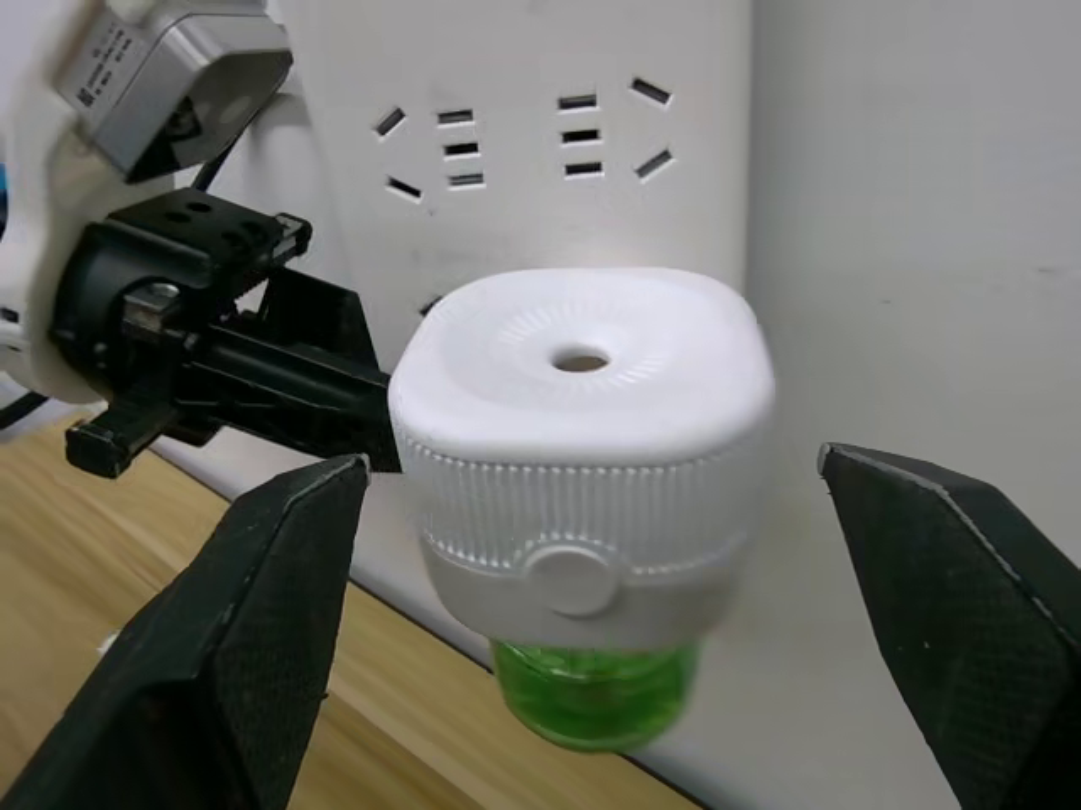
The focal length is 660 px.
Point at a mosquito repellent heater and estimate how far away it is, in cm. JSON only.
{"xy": [583, 456], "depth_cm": 8.2}
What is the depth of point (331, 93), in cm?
11.9
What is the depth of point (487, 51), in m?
0.110
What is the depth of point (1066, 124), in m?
0.120
